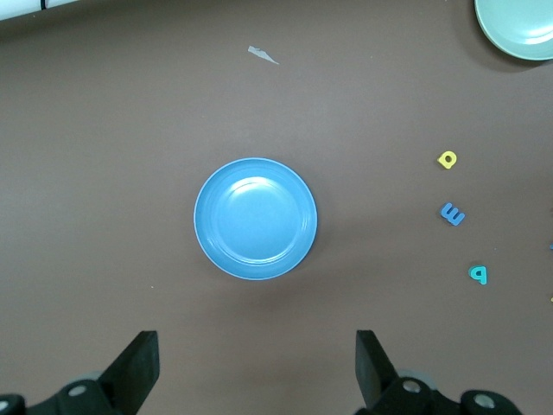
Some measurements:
How far away from the fingertips is the blue plate at [256, 211], in cm? -> roughly 39.4 centimeters
